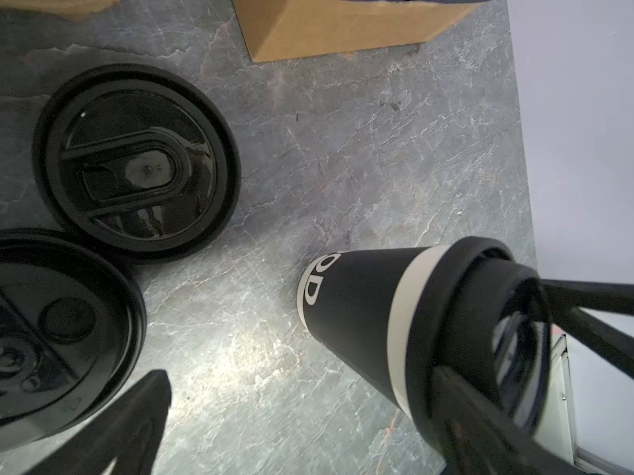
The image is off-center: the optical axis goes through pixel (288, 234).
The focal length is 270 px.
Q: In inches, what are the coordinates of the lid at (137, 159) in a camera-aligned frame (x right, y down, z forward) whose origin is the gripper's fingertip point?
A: [-2.8, -3.2, 1.1]
